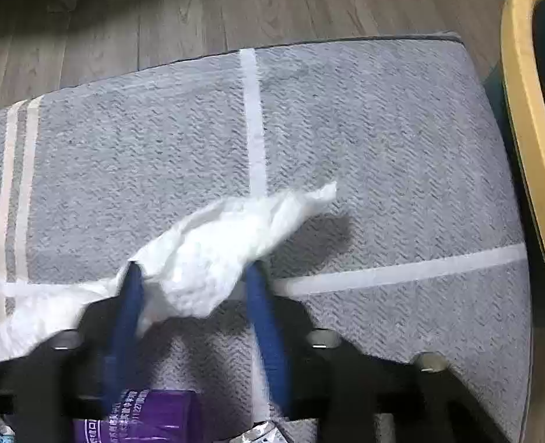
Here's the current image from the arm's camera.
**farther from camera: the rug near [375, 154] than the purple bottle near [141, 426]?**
Yep.

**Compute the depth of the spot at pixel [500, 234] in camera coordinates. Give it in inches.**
5.5 in.

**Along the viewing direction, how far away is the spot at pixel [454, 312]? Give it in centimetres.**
13.7 cm.

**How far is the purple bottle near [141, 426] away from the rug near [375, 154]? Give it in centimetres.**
14.0 cm.

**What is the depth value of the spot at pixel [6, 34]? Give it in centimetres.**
42.2 cm.

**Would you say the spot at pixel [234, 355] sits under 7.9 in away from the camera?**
Yep.

